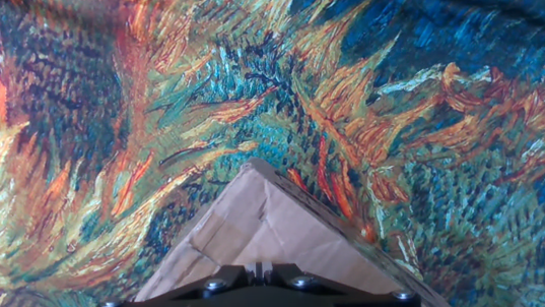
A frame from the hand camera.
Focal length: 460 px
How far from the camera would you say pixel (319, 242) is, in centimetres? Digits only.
25.2

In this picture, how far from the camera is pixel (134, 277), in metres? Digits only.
0.398

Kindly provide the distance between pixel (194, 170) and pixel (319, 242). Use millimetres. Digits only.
172

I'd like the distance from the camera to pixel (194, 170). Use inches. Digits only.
15.5

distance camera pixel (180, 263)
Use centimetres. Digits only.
24.4

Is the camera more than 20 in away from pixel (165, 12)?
no

